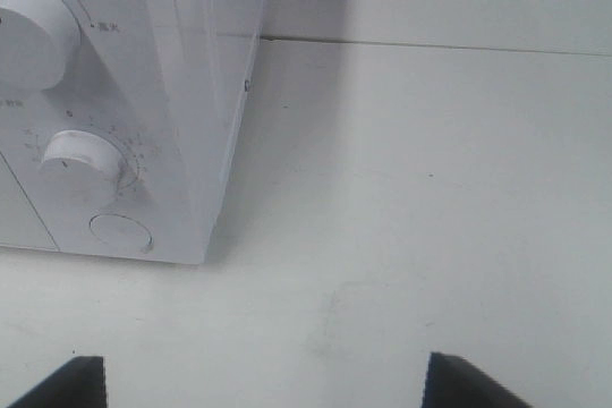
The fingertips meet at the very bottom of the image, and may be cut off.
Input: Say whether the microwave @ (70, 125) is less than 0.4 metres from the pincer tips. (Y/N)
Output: Y
